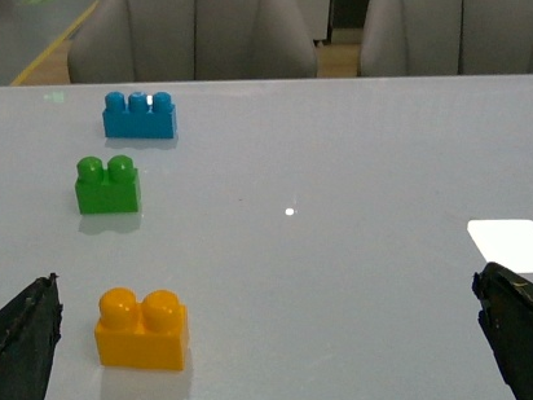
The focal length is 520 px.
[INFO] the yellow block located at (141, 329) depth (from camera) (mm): 369
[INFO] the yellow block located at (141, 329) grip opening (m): 0.07
